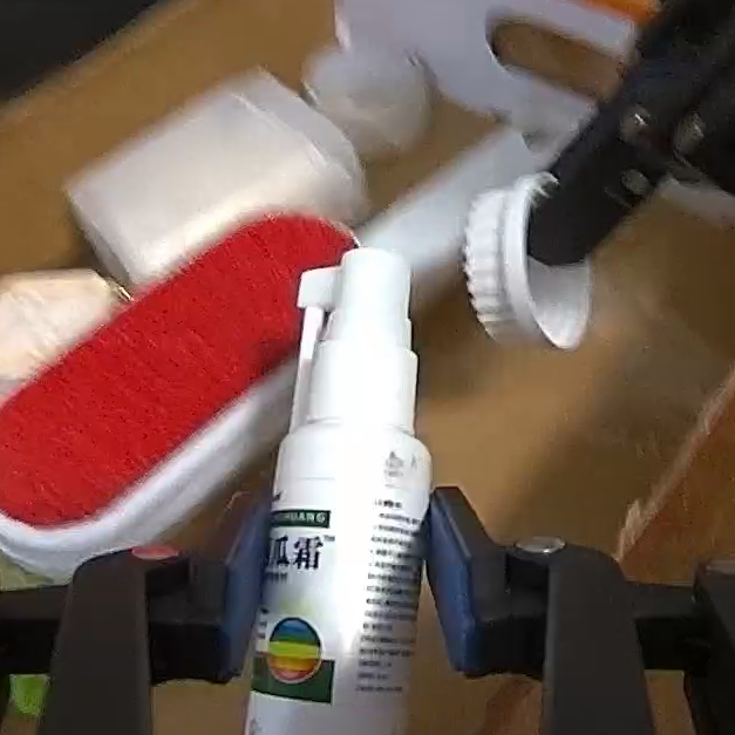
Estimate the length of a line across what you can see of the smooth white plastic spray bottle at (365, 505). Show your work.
Actual size ≈ 2.4 cm
Opposite edges: (274, 495), (425, 512)
Size in pixels = √((425 - 274)² + (512 - 495)²) = 152 px
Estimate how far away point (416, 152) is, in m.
0.324
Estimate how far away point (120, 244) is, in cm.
25.9
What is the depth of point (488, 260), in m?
0.188
